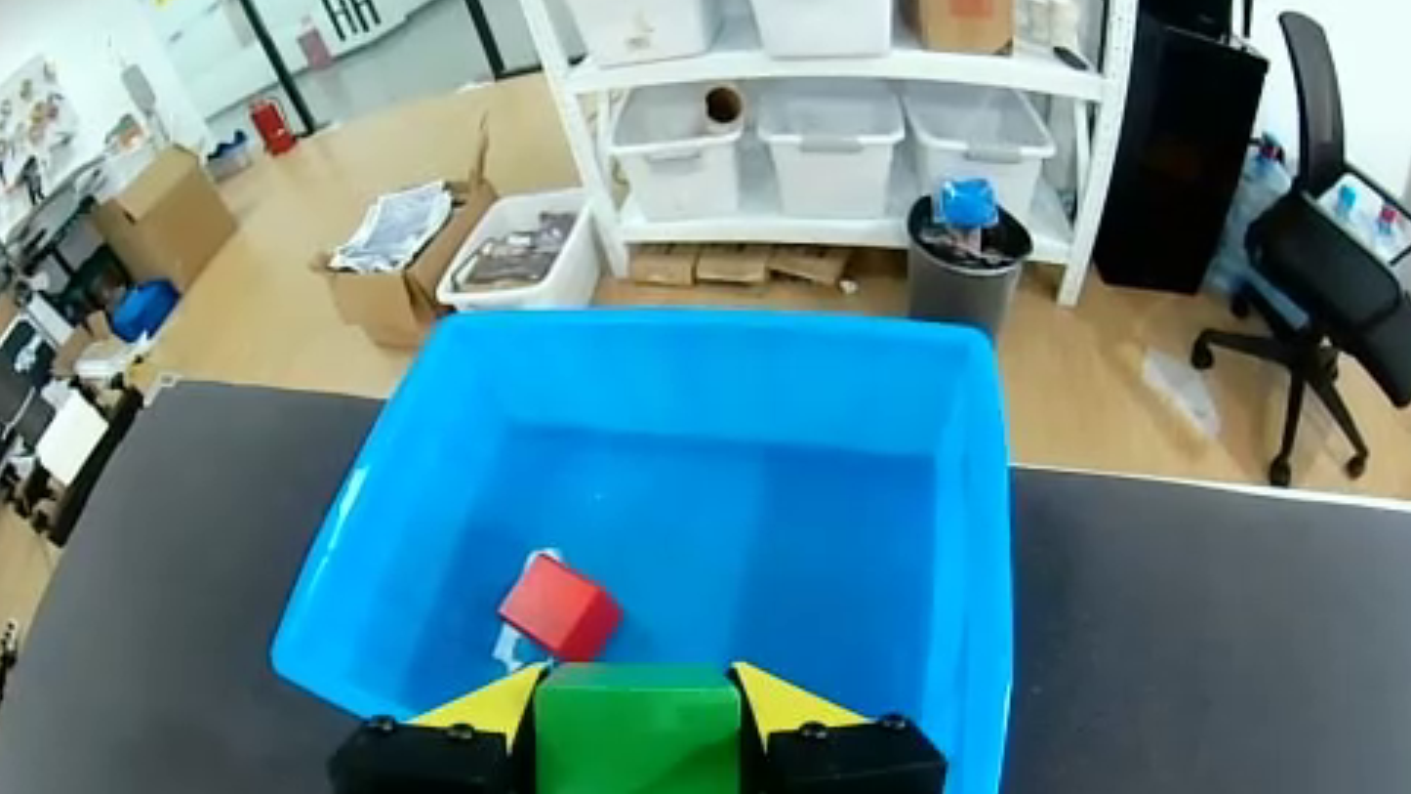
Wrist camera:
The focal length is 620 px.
Prompt: The red cube at (557, 610) — how wide is it in reality?
Response: 0.041 m

Prompt: How far from the camera would you say the green cube at (636, 766) is?
Response: 0.090 m

